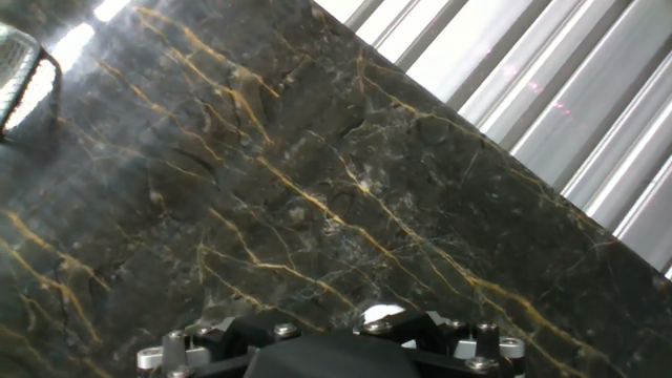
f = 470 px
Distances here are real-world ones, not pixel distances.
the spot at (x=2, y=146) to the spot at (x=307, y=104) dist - 0.18m
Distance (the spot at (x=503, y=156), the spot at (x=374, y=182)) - 0.08m
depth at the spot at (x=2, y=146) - 0.28m
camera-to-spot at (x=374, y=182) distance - 0.28m
